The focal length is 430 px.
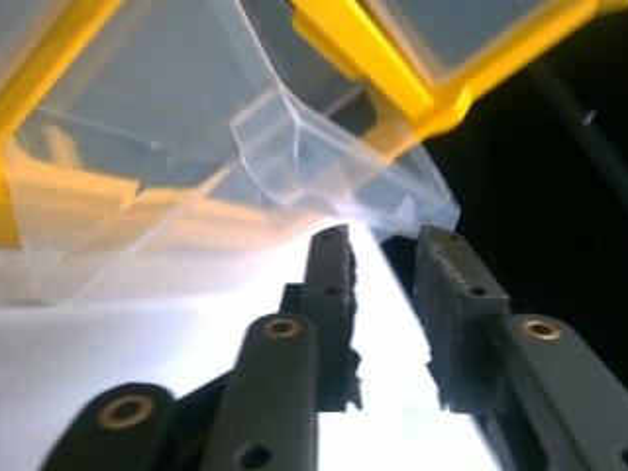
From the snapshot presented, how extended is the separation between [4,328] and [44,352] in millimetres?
12

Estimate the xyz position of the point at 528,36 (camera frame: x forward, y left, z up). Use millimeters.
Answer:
(158, -83, 77)

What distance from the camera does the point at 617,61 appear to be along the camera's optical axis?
3.346 feet

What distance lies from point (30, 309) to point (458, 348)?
0.122 m

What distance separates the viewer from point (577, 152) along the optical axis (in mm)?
1035

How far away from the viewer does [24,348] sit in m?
0.124

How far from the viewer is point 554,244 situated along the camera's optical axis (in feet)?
3.437

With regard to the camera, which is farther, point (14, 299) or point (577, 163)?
point (577, 163)

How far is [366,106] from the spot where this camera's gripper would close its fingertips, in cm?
9.6

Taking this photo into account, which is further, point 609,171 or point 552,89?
point 552,89

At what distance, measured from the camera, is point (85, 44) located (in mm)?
96

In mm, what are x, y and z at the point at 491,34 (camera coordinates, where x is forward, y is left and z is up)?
(157, -68, 77)

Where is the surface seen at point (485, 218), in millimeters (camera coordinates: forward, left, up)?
(1129, -469, 45)

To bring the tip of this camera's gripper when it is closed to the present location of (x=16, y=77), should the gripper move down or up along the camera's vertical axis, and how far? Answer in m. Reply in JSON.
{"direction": "up", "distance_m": 0.044}

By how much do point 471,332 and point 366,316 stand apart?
230mm

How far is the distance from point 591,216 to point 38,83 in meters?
1.188

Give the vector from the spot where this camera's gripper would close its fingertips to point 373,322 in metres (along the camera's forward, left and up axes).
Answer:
(0.193, -0.025, -0.056)

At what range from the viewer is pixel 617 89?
1.017 m

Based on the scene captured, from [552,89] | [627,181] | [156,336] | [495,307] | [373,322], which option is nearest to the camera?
[495,307]

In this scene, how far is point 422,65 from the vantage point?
16.0 centimetres

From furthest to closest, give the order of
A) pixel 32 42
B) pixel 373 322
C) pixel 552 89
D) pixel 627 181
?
pixel 552 89, pixel 627 181, pixel 373 322, pixel 32 42

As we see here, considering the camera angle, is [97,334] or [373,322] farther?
[373,322]

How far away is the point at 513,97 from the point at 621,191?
0.367 meters

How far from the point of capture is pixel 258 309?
0.211 meters

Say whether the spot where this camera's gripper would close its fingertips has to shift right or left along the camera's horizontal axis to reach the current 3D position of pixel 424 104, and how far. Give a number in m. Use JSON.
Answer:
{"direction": "right", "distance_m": 0.028}

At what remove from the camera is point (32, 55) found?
100 mm

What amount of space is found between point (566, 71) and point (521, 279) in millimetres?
566
